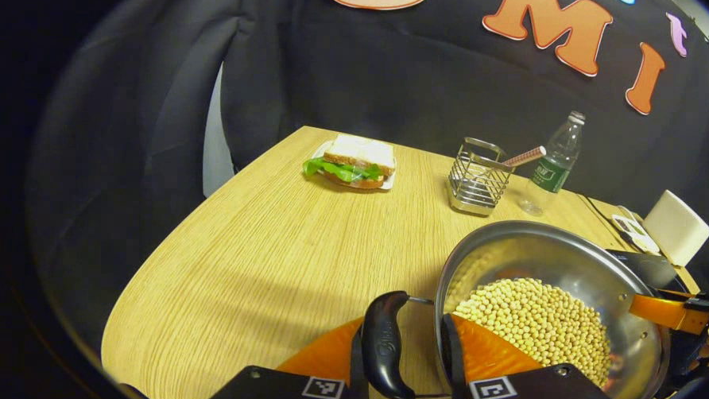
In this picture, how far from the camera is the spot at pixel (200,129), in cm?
Estimated at 57.4 cm.
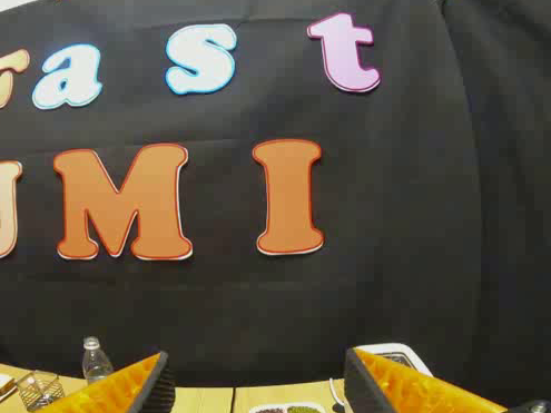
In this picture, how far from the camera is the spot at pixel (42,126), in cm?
Estimated at 78.9 cm.
